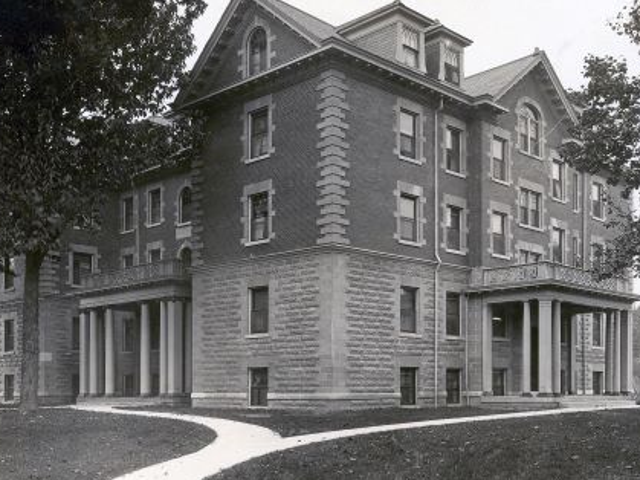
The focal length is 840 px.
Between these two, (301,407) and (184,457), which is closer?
(184,457)

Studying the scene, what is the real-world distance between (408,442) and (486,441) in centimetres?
166

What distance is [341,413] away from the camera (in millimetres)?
25805

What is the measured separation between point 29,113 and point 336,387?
42.1ft

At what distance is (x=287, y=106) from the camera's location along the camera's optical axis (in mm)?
31157

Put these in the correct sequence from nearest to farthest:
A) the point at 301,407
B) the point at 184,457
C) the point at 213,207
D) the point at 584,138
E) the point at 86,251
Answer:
the point at 184,457 → the point at 584,138 → the point at 301,407 → the point at 213,207 → the point at 86,251

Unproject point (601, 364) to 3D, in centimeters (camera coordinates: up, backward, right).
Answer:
(-634, -4207, 1430)

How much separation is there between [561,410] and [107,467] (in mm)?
18873

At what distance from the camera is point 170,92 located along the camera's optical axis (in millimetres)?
31625

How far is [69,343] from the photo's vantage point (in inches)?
1838

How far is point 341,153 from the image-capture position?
2918 centimetres

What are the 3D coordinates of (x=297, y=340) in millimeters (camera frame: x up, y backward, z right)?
(-3503, -29463, -796)

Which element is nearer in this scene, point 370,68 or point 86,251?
point 370,68

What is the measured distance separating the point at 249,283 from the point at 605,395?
57.9 ft

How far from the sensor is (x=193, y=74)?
3447 centimetres

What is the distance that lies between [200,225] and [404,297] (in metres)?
8.99

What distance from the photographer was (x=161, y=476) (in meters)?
14.3

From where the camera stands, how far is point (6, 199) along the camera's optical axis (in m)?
21.5

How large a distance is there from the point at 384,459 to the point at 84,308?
29749 millimetres

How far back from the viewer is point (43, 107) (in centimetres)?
2480

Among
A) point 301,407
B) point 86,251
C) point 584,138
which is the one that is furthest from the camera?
point 86,251

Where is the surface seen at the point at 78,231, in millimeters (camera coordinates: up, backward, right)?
(466, -46816, -13245)

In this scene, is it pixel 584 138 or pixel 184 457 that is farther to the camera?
pixel 584 138
